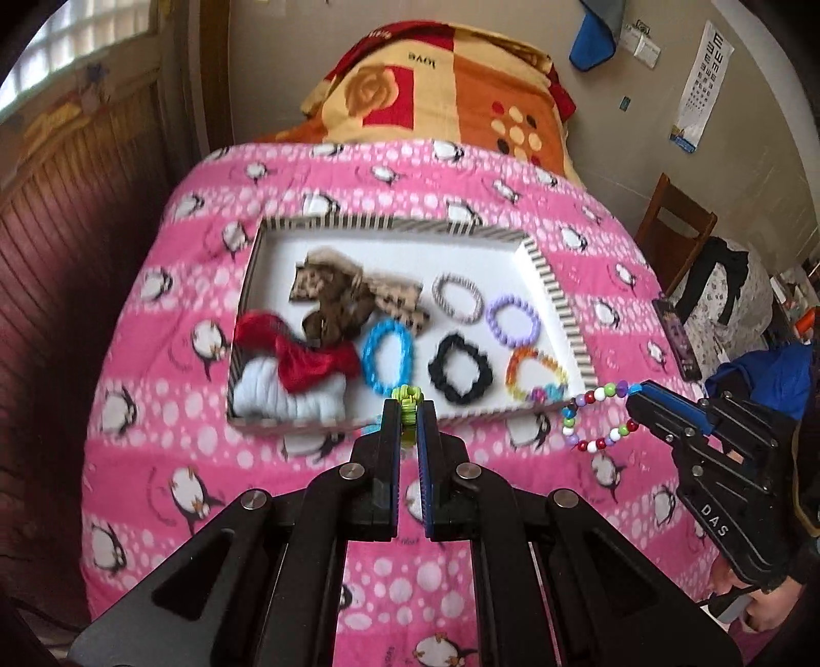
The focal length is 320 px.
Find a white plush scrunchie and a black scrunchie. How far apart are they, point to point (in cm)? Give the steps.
White plush scrunchie: pixel (260, 394), depth: about 19.9 cm
Black scrunchie: pixel (451, 341), depth: about 29.1 cm
Gap across the image: about 14.6 cm
Depth gap = 29.1 - 19.9 = 9.2 cm
Total distance = sqrt(gap across the image^2 + depth gap^2) = sqrt(14.6^2 + 9.2^2) = 17.3 cm
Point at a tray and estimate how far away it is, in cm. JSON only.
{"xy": [502, 260], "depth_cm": 38.5}
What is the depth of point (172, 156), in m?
0.430
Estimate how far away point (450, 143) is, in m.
0.442
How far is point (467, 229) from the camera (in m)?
0.364
